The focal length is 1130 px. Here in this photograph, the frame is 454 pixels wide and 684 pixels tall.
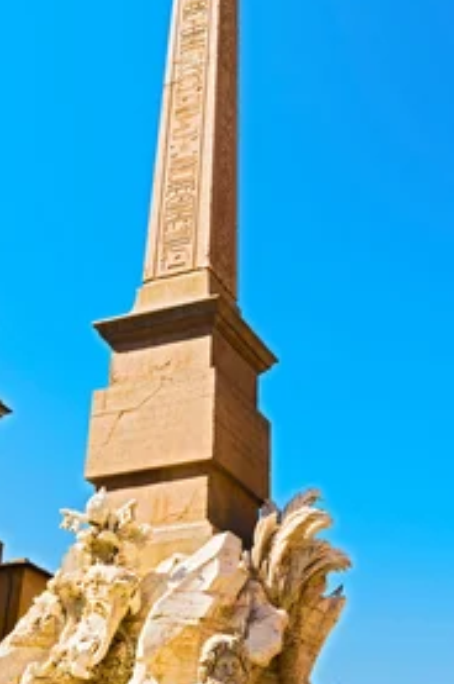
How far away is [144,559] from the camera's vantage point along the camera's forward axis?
6.72m

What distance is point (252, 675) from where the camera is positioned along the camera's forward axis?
6229mm

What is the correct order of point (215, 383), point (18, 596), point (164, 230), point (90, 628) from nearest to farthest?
point (90, 628) < point (215, 383) < point (164, 230) < point (18, 596)

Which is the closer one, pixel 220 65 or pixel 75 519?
pixel 75 519

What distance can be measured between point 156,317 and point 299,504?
1.81 m

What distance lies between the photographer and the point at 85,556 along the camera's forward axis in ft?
21.5

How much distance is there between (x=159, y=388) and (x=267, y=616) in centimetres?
188

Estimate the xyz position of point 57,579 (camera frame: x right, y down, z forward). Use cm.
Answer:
(-97, 135, 660)

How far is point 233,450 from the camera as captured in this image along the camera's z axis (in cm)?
738

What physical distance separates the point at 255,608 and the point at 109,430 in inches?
70.7

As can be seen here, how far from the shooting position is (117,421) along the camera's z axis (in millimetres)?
7565

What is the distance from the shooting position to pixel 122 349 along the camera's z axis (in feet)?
26.1

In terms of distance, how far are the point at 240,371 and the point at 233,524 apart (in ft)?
4.00

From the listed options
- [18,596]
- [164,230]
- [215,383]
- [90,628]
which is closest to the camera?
[90,628]

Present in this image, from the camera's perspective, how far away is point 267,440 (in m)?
8.01

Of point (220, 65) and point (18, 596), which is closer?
point (220, 65)

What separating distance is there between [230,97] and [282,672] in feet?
16.5

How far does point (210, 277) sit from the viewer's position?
825 cm

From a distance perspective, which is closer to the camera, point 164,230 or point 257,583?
point 257,583

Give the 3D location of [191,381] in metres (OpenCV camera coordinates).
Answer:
(-0.23, 0.26, 7.46)

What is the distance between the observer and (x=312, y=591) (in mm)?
6772

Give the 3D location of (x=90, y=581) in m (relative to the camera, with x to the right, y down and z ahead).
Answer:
(-0.75, 1.31, 6.33)

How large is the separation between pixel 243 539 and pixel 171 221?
109 inches
